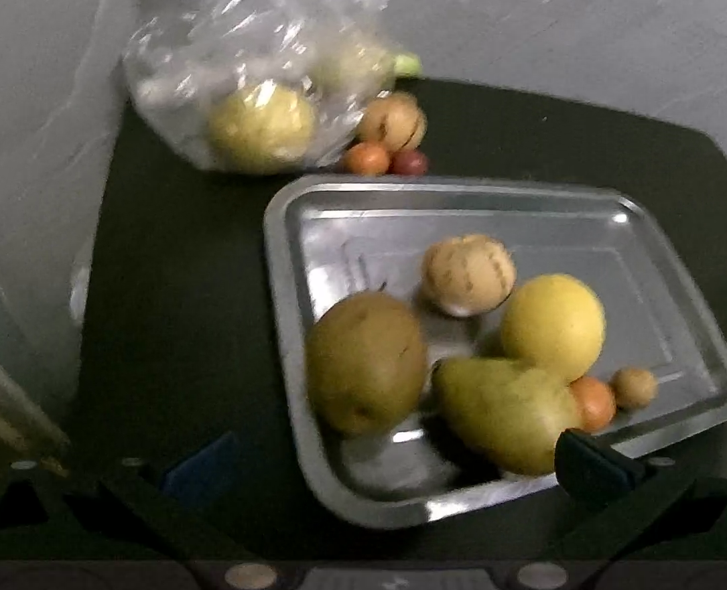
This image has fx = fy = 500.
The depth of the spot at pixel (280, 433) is 23.2 centimeters.
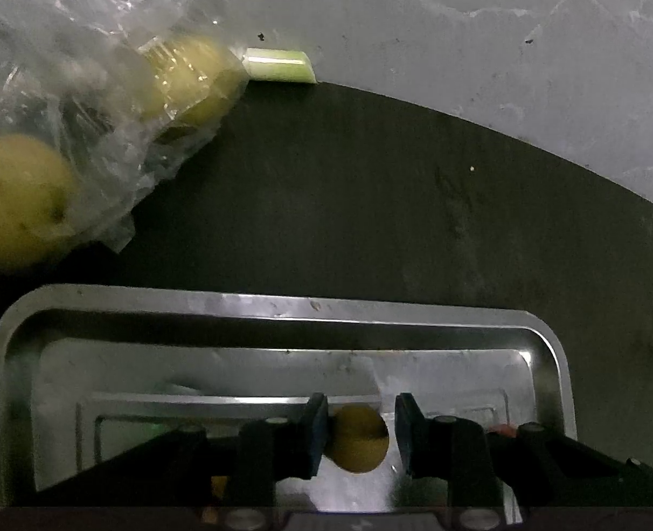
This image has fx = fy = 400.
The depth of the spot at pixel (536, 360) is 20.2 centimeters.
